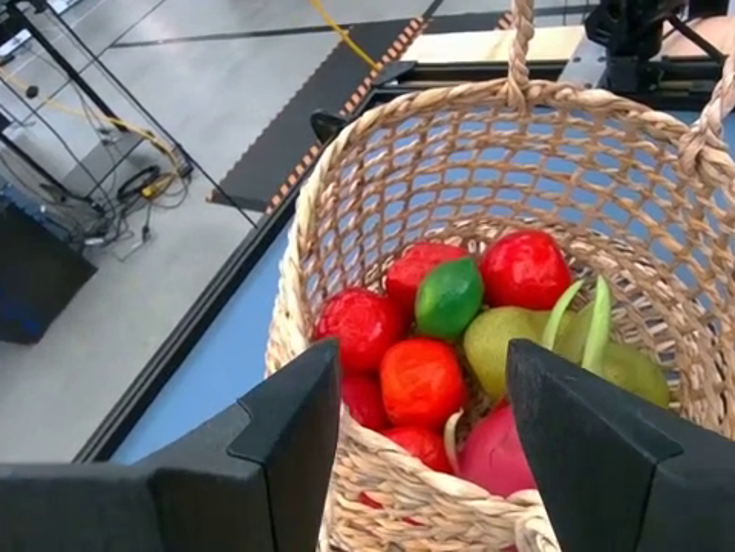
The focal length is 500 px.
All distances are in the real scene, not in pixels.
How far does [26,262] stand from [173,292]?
0.70 m

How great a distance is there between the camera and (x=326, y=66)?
2841 mm

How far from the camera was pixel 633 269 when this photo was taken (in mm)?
391

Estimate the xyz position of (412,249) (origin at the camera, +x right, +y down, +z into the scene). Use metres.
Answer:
(0.042, -0.025, 0.459)

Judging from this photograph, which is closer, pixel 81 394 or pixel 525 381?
pixel 525 381

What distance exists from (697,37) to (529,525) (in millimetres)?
571

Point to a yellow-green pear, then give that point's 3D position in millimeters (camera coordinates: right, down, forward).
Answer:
(493,333), at (92, 42, 357)

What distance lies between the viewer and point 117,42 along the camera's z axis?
441.2 cm

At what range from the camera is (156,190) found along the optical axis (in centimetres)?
268.9

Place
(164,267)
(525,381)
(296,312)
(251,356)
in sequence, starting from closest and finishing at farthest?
(525,381) < (296,312) < (251,356) < (164,267)

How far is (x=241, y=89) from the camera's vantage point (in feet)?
10.16

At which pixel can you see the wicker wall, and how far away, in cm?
(406, 497), 22.0 cm

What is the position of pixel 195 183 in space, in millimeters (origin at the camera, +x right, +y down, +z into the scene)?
(-898, -484, 2608)

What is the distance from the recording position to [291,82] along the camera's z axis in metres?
2.90

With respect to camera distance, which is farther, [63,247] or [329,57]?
[329,57]

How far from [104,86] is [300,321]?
398.5cm

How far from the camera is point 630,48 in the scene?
21.06 inches

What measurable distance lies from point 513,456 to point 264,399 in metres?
0.24

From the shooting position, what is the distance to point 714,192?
0.28m
